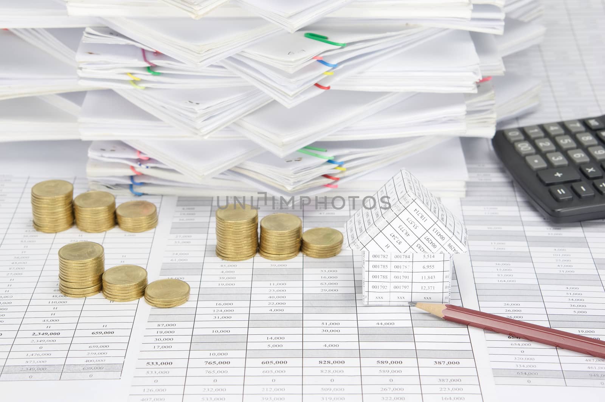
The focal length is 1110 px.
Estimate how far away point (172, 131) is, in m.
0.597
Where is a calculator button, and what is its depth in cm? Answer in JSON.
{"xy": [558, 176], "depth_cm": 60.4}
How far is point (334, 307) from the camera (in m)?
0.538
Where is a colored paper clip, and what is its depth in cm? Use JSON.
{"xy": [323, 39], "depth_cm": 56.0}
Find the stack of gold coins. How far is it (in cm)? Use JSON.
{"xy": [81, 269], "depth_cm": 54.4}
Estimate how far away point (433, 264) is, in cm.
52.7
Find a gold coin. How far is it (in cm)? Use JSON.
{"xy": [81, 252], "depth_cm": 55.2}
